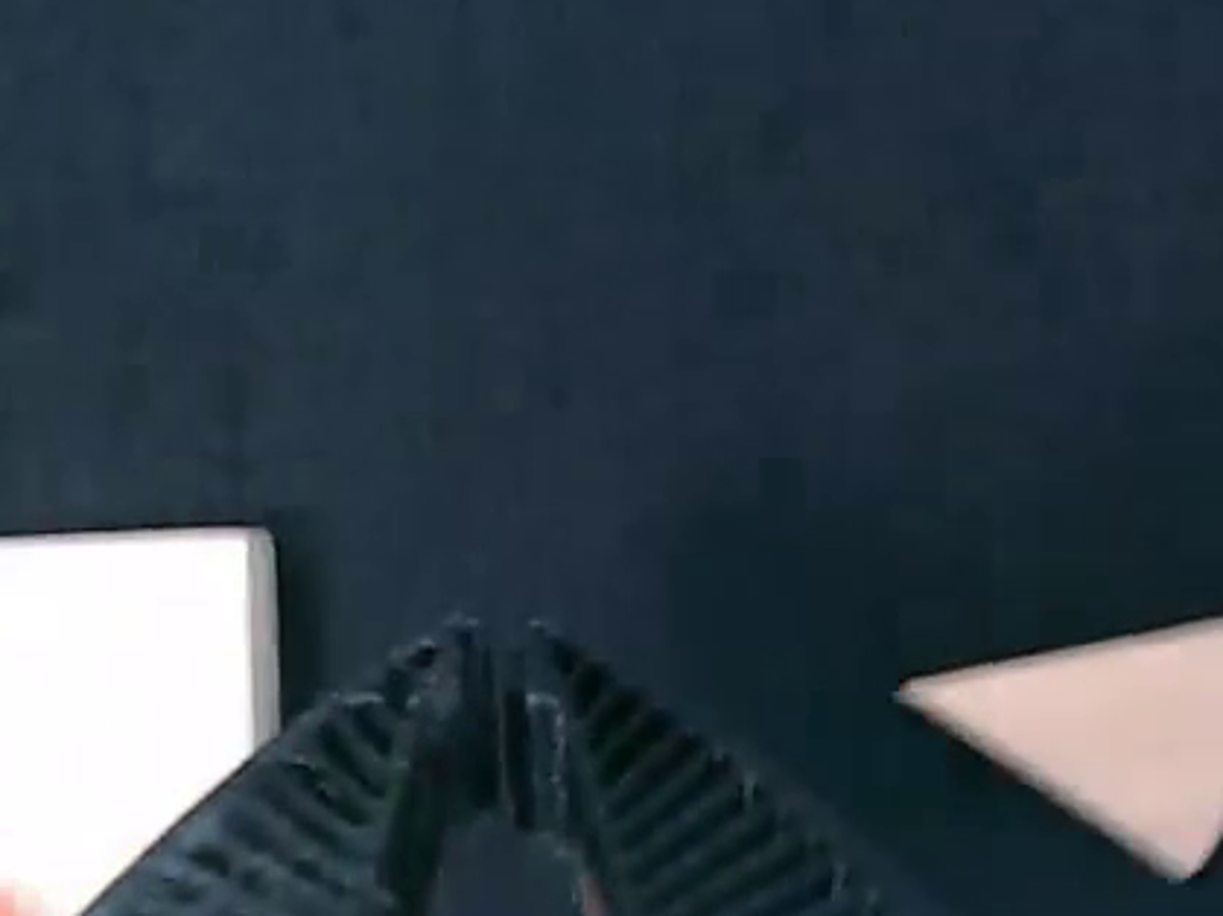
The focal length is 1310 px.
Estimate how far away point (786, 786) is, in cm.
10.7
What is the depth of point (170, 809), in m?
0.153
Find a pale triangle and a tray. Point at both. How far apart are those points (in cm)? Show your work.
Pale triangle: pixel (1160, 727), depth: about 14.5 cm
Tray: pixel (126, 651), depth: about 15.4 cm
Offset across the image: about 11.7 cm
Depth offset = 15.4 - 14.5 = 0.9 cm
Total distance = sqrt(offset across the image^2 + depth offset^2) = sqrt(11.7^2 + 0.9^2) = 11.7 cm
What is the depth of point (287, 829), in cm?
10.0
